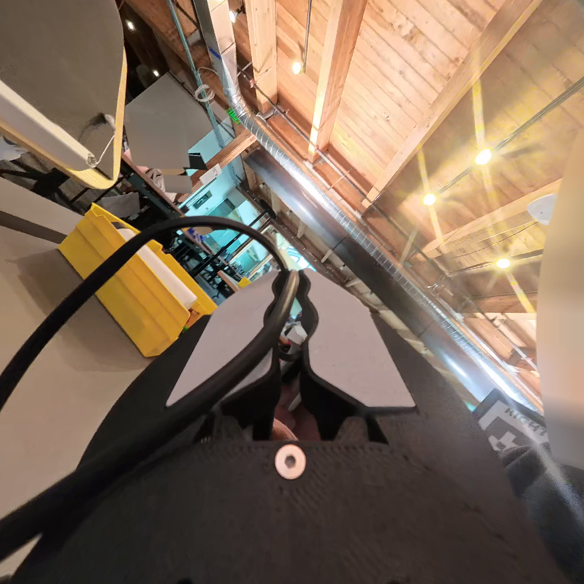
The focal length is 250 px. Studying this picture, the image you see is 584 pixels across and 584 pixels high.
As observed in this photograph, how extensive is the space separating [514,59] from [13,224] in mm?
3067

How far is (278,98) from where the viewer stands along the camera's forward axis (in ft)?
14.214

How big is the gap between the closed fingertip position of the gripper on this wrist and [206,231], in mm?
3962

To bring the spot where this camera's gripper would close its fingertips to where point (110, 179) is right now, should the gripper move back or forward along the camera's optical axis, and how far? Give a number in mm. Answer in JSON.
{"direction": "forward", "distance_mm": 171}

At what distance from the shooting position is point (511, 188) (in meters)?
2.540

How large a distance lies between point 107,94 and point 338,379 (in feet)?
1.419

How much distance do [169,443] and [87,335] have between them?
36.8 centimetres

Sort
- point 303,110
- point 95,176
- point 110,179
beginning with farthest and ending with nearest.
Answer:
point 303,110 → point 110,179 → point 95,176

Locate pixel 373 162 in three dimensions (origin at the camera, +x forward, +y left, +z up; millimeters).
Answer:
(3740, -1237, 1976)

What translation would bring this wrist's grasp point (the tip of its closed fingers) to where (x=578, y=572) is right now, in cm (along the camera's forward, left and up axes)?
(5.3, -22.9, -23.5)

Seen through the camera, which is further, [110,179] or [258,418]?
[110,179]

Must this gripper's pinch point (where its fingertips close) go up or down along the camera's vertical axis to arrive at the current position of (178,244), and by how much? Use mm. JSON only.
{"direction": "up", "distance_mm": 816}

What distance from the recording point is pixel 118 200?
10.315 feet

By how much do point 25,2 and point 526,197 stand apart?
3389 mm

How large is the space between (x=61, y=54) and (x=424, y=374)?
401 millimetres

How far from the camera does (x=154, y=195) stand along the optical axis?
2.424 metres

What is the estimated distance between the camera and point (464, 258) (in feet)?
12.264

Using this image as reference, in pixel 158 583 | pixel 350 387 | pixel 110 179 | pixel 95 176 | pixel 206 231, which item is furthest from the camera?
pixel 206 231

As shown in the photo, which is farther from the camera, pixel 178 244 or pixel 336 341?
pixel 178 244

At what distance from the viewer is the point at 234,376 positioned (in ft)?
0.212

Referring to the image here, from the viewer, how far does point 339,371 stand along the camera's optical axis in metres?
0.072

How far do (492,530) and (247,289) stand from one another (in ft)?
0.312

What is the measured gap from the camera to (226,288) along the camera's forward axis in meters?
1.937

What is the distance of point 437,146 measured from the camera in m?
2.801

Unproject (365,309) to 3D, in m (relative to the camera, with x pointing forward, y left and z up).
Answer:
(0.097, -0.029, -0.007)

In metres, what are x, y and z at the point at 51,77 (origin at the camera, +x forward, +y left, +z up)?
(0.226, 0.222, 0.198)

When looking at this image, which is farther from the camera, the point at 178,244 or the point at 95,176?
the point at 178,244
